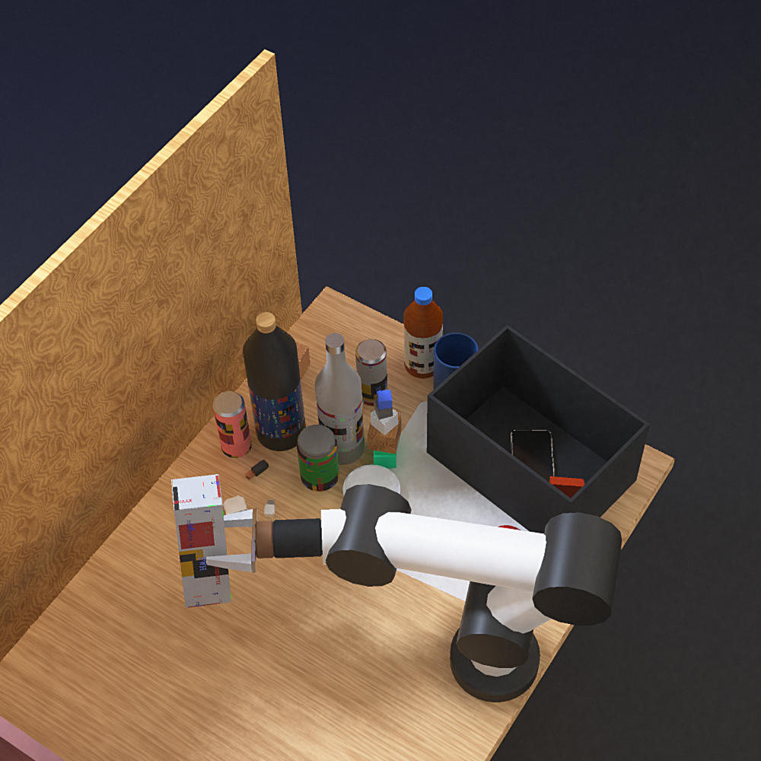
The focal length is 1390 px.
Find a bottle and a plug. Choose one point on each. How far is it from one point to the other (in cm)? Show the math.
Bottle: at (341, 401), depth ≈ 224.4 cm
Plug: at (269, 508), depth ≈ 233.3 cm
Difference across the image ≈ 21.9 cm
Depth difference = 233.3 - 224.4 = 8.9 cm
Distance = √(difference across the image² + depth difference²) = √(21.9² + 8.9²) = 23.6 cm
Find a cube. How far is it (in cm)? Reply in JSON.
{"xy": [384, 399], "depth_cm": 226.8}
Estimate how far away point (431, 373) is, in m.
2.49
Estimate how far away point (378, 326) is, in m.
2.57
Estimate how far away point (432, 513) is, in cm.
233.4
